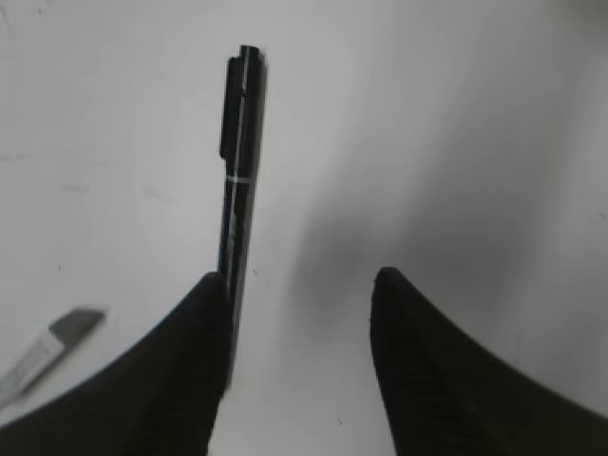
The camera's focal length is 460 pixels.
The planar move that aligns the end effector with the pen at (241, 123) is 1.9 cm left and 3.5 cm up.
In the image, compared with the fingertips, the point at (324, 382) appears lower.
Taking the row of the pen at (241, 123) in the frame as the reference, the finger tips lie below it.
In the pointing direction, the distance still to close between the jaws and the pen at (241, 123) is 5.7 cm.
